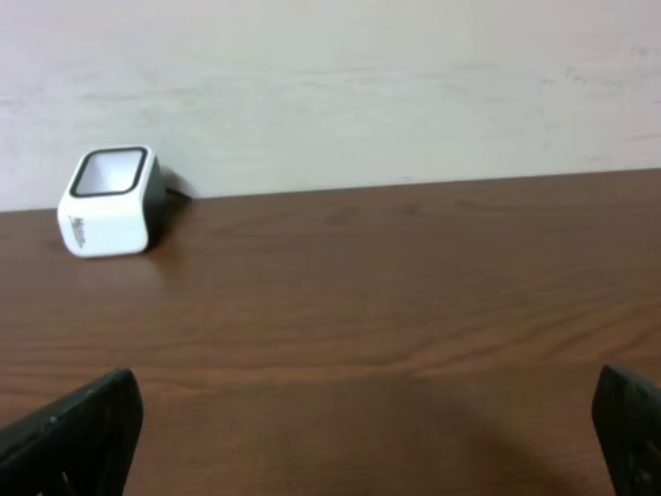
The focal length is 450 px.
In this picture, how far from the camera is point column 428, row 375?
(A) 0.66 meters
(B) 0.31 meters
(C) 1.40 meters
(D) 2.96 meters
B
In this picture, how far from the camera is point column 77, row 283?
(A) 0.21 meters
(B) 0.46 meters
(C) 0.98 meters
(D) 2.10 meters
B
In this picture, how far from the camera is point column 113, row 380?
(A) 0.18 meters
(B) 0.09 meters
B
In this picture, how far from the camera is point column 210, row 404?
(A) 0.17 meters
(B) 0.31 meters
B
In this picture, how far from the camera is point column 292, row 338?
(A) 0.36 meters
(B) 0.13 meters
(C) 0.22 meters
A
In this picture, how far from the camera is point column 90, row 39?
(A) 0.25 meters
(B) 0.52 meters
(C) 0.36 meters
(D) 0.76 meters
B
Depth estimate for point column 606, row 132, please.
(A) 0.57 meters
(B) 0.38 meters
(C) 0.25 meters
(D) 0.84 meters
A
